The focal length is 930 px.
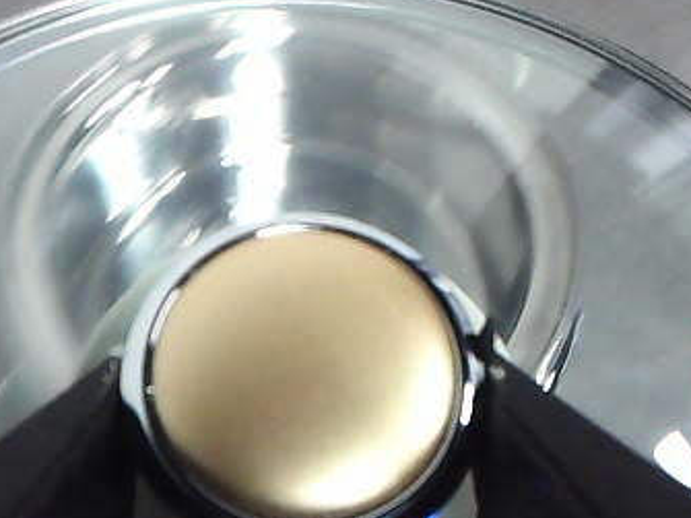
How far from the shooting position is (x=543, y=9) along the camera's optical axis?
65.2 centimetres

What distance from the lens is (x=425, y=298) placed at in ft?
0.371

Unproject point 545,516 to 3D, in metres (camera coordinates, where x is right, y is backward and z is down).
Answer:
(0.020, -0.099, 0.026)

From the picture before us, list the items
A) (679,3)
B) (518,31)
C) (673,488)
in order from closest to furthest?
(673,488)
(518,31)
(679,3)

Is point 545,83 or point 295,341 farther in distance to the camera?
point 545,83

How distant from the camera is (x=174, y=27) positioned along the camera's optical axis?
0.210 m

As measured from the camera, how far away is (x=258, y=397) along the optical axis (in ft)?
0.348

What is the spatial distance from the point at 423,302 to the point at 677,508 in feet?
0.117

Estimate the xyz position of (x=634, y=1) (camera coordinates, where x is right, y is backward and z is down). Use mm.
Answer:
(204, -661, -182)

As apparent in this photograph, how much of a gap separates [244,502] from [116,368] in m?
0.029

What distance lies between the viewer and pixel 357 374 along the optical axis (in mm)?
108

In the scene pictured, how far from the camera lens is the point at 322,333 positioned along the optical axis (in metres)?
0.110

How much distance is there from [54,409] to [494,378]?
0.053 metres

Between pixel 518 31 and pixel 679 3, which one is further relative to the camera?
pixel 679 3

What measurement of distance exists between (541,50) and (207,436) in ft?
0.488

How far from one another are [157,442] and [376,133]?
0.425ft

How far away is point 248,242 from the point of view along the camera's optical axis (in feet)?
0.380

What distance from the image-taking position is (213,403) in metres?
0.105

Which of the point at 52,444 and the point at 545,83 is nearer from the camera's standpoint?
the point at 52,444

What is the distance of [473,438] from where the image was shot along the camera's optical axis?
0.388ft

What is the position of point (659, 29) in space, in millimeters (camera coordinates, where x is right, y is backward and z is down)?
(216, -648, -158)

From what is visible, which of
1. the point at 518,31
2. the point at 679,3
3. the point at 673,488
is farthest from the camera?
the point at 679,3
